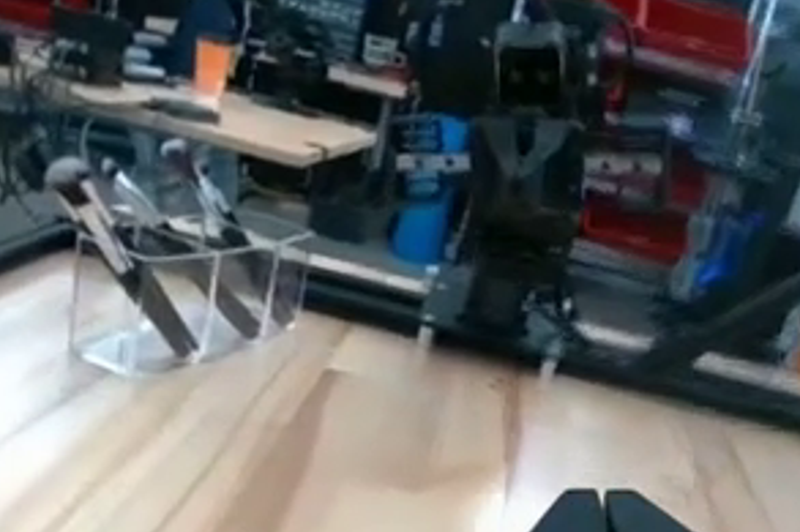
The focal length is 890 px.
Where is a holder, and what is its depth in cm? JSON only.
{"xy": [200, 296], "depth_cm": 59.2}
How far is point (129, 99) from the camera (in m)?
1.895
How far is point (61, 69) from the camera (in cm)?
187.6
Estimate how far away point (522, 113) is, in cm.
57.7
